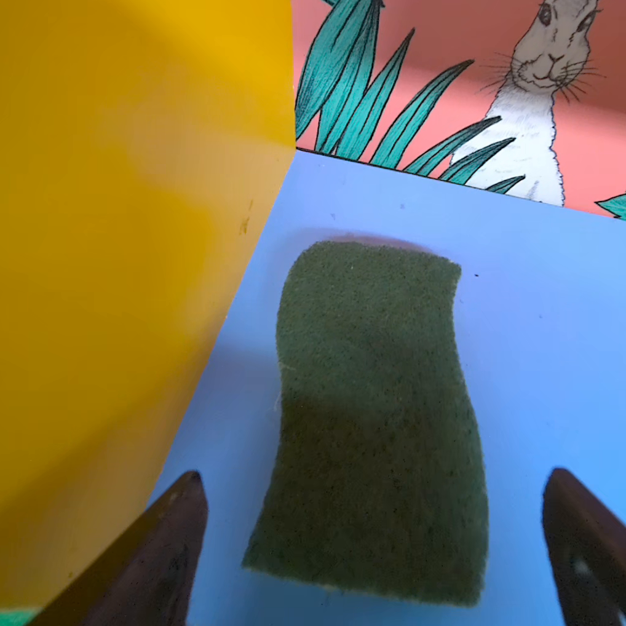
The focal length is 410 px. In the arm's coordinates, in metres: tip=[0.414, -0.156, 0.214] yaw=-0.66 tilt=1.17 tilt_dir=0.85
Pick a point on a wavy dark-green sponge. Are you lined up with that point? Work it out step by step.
Wavy dark-green sponge: at (374, 410)
Going straight down, the gripper lands at: (349, 524)
Offset right in the image ~ 0.007 m
Offset up in the image ~ 0.031 m
Image right, in the arm's axes = (cos(yaw), sin(yaw)) = (cos(-0.66), sin(-0.66)) = (0.790, -0.613)
Image up, in the arm's axes = (-sin(yaw), cos(yaw)) = (0.613, 0.790)
Move = offset right * image right + offset up * image up = 0.007 * (0.790, -0.613) + 0.031 * (0.613, 0.790) = (0.025, 0.020) m
Goal = tip + move = (0.414, -0.156) + (0.025, 0.020) = (0.439, -0.136) m
Length of the move = sqrt(0.025**2 + 0.020**2) = 0.032 m
Lined up (within 0.02 m)? 0.032 >= 0.02, so no
